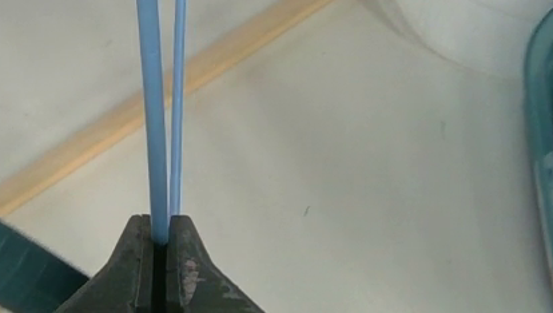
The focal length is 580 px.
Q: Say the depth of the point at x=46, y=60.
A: Around 54.5 centimetres.
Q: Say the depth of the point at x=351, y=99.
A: Around 53.9 centimetres.
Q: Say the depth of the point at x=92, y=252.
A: Around 50.4 centimetres.
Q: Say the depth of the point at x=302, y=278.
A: Around 50.3 centimetres.
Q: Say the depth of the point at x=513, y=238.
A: Around 51.4 centimetres.
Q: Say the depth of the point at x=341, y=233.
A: Around 51.2 centimetres.
